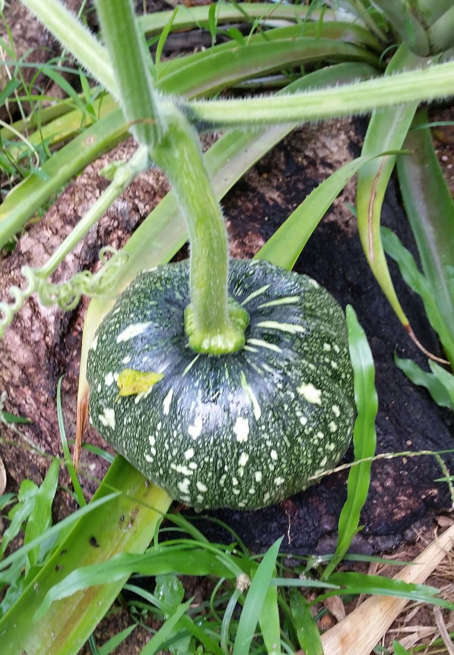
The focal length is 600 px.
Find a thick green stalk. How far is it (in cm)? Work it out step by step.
Pixel: (204, 242)
Endpoints: (175, 108), (224, 352)
Apparent span = sqrt((224 - 175)**2 + (352 - 108)**2) = 249 px
Real span ~ 14.0 cm
Distance from the camera = focal length * real span / apparent span = 600 * 14.0 / 249 = 33.7 cm
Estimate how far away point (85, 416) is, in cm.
44.0
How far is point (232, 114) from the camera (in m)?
0.306
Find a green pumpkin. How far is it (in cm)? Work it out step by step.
Pixel: (225, 396)
Endpoints: (88, 378), (353, 398)
Apparent span = sqrt((353 - 88)**2 + (398 - 378)**2) = 266 px
Real span ~ 17.4 cm
Distance from the camera = focal length * real span / apparent span = 600 * 17.4 / 266 = 39.2 cm
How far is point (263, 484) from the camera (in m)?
0.382
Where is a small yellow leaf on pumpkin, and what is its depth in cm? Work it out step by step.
Pixel: (136, 382)
Endpoints: (118, 386), (163, 375)
Apparent span = sqrt((163 - 118)**2 + (386 - 375)**2) = 46 px
Real span ~ 3.0 cm
Distance from the camera = focal length * real span / apparent span = 600 * 3.0 / 46 = 39.1 cm
